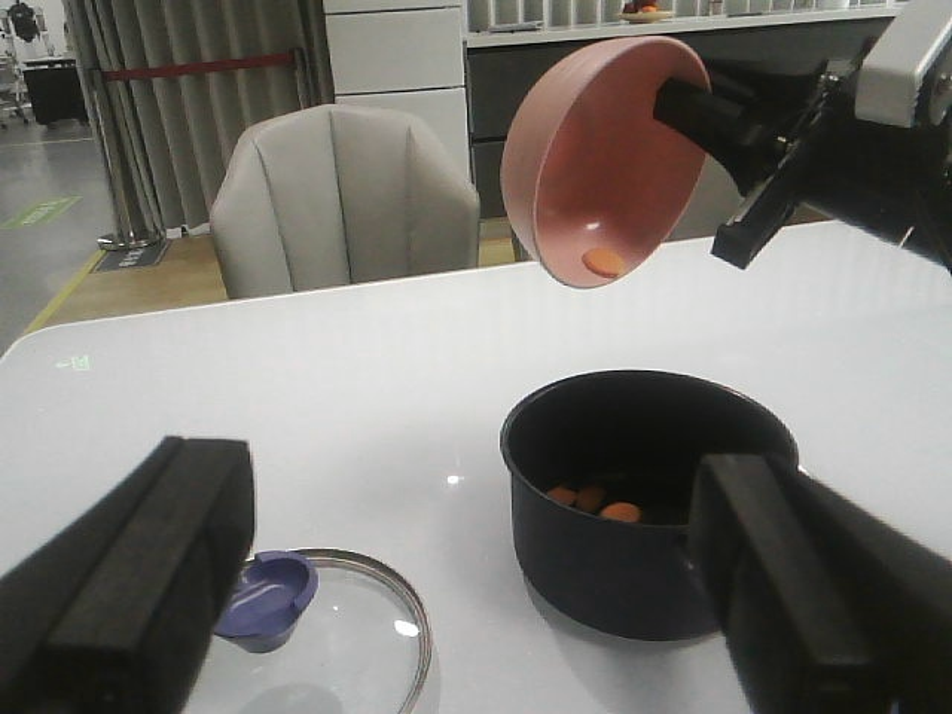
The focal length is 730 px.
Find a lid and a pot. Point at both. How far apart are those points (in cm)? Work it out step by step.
Lid: pixel (344, 655), depth ≈ 41.4 cm
Pot: pixel (595, 565), depth ≈ 38.8 cm
Gap across the image ≈ 14.9 cm
Depth gap = 41.4 - 38.8 = 2.6 cm
Distance = √(gap across the image² + depth gap²) = √(14.9² + 2.6²) = 15.1 cm
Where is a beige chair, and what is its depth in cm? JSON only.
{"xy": [335, 195], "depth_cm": 142.0}
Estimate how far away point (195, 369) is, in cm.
75.7
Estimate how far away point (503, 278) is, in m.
0.947
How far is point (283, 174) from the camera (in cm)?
136.7
